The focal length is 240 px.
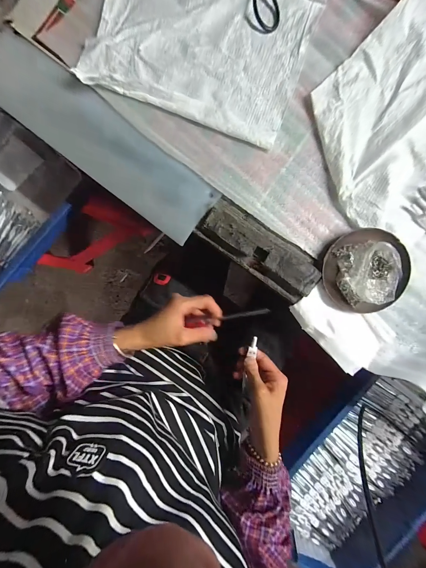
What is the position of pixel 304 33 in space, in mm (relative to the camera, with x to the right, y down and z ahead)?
(120, -329, 311)

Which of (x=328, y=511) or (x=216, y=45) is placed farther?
(x=328, y=511)

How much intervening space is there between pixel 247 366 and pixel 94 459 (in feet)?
0.737

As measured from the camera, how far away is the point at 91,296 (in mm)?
957

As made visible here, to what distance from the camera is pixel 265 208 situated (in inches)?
13.33

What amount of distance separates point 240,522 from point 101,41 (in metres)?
0.665

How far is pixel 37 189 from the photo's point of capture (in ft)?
1.527

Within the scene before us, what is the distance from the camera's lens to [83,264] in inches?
36.20

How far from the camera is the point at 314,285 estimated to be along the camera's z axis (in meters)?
0.338

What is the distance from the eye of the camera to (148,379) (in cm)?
39.1

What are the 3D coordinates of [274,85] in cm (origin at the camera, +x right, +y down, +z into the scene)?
(8.3, -26.8, 32.1)

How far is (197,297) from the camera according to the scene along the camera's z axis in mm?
345

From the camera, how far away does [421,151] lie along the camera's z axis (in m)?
0.323

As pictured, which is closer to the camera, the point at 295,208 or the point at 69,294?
the point at 295,208

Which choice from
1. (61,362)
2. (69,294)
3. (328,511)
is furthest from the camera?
(69,294)

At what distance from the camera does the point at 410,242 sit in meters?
0.338

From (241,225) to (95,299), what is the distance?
832mm

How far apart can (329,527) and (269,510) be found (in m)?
0.363

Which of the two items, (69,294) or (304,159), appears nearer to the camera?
(304,159)

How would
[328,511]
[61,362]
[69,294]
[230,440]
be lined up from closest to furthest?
[61,362]
[230,440]
[328,511]
[69,294]

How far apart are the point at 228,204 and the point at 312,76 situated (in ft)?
0.655

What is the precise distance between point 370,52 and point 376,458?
28.09 inches

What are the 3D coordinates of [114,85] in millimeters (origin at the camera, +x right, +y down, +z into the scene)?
(-126, -255, 305)
